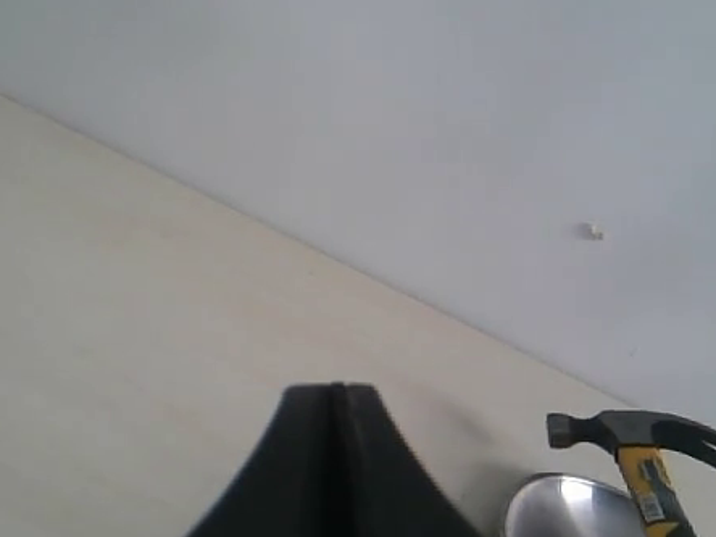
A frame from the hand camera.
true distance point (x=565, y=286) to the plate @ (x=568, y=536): 22 cm
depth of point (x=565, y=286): 66 cm
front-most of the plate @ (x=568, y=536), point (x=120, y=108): The plate @ (x=568, y=536)
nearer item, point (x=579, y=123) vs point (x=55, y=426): Point (x=55, y=426)
